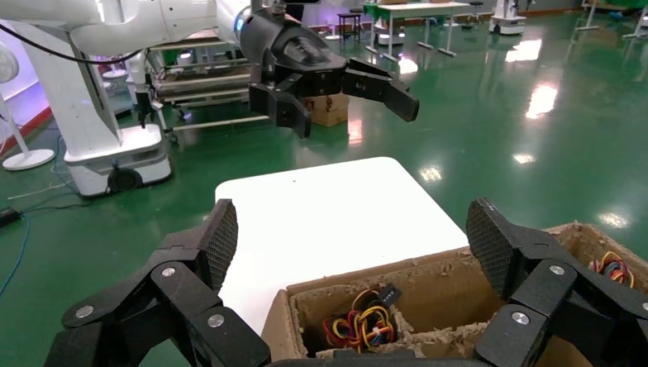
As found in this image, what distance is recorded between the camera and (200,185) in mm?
2495

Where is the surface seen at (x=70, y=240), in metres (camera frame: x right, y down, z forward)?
(-1.447, 0.328, 2.048)

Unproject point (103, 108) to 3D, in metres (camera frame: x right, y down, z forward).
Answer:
(-1.359, -0.462, 2.228)

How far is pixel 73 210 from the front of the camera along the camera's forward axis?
2.295 metres

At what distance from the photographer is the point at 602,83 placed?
3967mm

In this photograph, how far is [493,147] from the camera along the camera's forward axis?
281.3 centimetres

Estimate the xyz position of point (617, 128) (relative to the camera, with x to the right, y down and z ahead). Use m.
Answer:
(2.501, -0.469, 3.025)

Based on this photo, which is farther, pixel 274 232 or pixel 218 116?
pixel 218 116

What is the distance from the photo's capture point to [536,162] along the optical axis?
2598 millimetres

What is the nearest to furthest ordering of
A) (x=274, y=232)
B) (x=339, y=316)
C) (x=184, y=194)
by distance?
(x=339, y=316) < (x=274, y=232) < (x=184, y=194)

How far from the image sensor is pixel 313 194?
1.044m

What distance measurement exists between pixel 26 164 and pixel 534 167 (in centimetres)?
383.1

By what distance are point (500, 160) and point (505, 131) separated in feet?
1.772

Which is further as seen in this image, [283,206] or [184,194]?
[184,194]

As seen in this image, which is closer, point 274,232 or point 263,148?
point 274,232

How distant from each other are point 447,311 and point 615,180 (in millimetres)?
2623

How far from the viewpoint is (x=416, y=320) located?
0.458 metres

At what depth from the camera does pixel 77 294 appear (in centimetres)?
171.1

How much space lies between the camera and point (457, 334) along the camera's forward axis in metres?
0.364

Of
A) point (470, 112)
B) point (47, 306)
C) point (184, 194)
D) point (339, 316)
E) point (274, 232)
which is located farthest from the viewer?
point (470, 112)

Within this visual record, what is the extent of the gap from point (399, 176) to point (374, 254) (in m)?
0.359

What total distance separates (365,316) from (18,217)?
106.94 inches

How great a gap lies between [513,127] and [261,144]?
2.169 m
